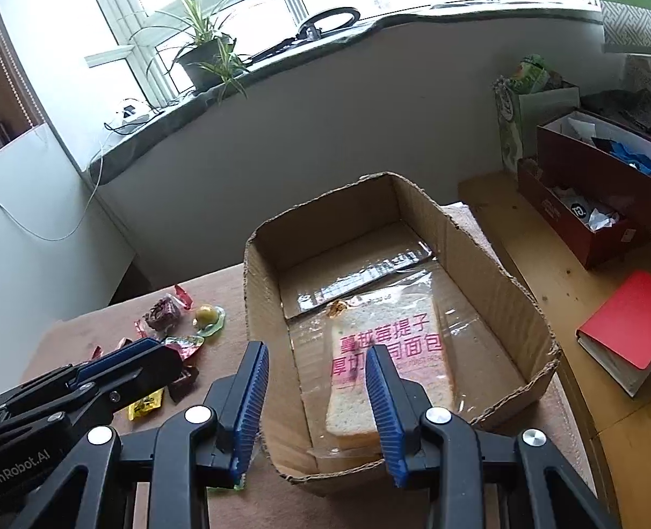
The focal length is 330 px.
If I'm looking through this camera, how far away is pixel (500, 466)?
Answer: about 2.4 inches
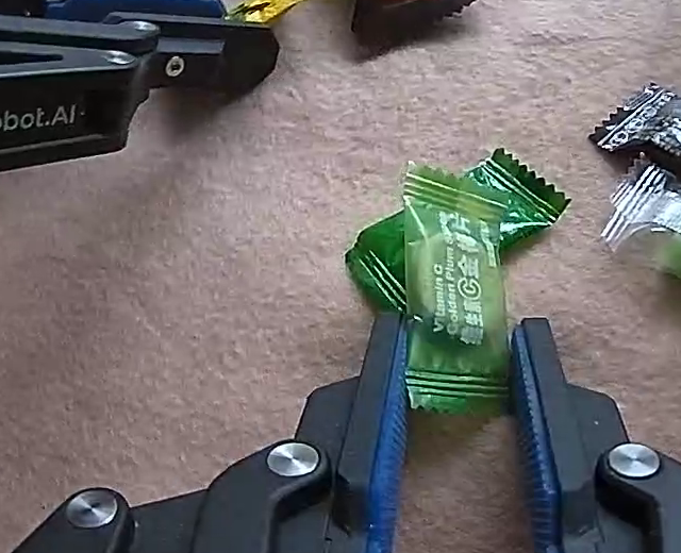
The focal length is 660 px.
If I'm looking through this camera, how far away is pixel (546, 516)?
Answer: about 3.0 inches
